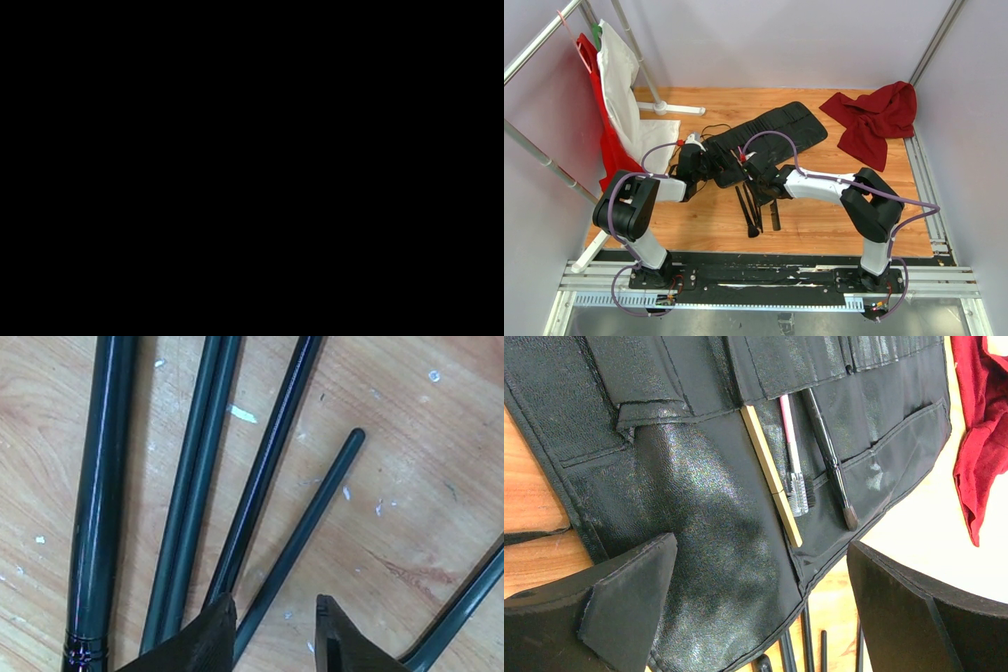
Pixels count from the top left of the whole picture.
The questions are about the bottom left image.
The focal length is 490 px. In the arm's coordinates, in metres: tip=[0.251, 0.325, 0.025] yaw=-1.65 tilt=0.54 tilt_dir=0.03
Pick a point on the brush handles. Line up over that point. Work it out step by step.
Brush handles: pixel (195, 478)
Where the gripper would land: (280, 593)
Error right in the picture ≈ -0.024 m
Error up in the picture ≈ 0.038 m
Picture right, in the arm's axes = (cos(yaw), sin(yaw)) = (cos(-1.65), sin(-1.65)) = (-0.079, -0.997)
Picture up, in the arm's axes = (-sin(yaw), cos(yaw)) = (0.997, -0.079)
Move = error right × picture right + error up × picture up = -0.024 × (-0.079, -0.997) + 0.038 × (0.997, -0.079) = (0.040, 0.021) m
Goal = tip + move = (0.251, 0.325) + (0.040, 0.021) = (0.291, 0.346) m
Distance to move = √(0.040² + 0.021²) = 0.045 m
Lined up before moving (within 0.02 m)? 0.045 ≥ 0.02, so no
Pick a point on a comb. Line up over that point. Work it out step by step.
Comb: pixel (501, 557)
Where the gripper would land: (280, 593)
Error right in the picture ≈ 0.068 m
Error up in the picture ≈ 0.014 m
Picture right, in the arm's axes = (cos(yaw), sin(yaw)) = (cos(-1.65), sin(-1.65)) = (-0.079, -0.997)
Picture up, in the arm's axes = (-sin(yaw), cos(yaw)) = (0.997, -0.079)
Move = error right × picture right + error up × picture up = 0.068 × (-0.079, -0.997) + 0.014 × (0.997, -0.079) = (0.009, -0.069) m
Goal = tip + move = (0.251, 0.325) + (0.009, -0.069) = (0.260, 0.256) m
Distance to move = √(0.009² + (-0.069)²) = 0.070 m
Lined up before moving (within 0.02 m)? 0.070 ≥ 0.02, so no
